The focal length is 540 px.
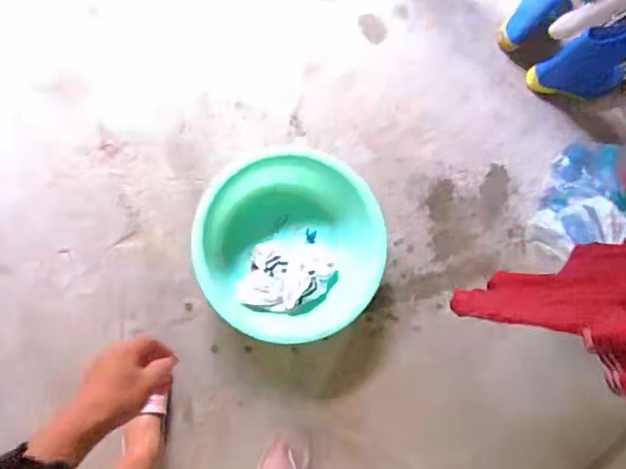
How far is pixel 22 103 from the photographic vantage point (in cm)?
107.0

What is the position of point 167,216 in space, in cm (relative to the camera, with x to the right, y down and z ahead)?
(-30.4, -3.5, 111.6)

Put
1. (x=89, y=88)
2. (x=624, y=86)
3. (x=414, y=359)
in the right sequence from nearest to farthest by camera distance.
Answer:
(x=89, y=88) < (x=414, y=359) < (x=624, y=86)

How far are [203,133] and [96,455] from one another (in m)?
0.680

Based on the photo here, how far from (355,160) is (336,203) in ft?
0.548

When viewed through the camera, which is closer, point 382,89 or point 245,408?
point 245,408

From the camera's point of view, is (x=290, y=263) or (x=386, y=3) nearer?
(x=290, y=263)

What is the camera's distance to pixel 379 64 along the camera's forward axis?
4.083 feet

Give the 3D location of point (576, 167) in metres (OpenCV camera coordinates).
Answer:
(0.585, -0.145, 1.223)

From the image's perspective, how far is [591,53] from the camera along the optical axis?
116.9cm

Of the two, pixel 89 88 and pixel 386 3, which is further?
pixel 386 3

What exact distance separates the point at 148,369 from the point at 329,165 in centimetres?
62.6

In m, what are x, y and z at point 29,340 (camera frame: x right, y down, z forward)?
(-0.594, 0.222, 1.091)

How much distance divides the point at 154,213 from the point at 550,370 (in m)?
0.972

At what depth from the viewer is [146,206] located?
1105mm

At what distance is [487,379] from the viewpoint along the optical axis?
4.138 ft

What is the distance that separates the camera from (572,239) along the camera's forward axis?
1.179 m

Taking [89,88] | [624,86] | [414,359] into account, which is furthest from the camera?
[624,86]

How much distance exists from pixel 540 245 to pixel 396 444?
563mm

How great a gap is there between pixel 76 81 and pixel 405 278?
80.8 cm

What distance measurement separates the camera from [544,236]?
124.6 centimetres

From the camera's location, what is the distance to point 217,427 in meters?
1.091

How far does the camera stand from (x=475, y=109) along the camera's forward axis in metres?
1.281
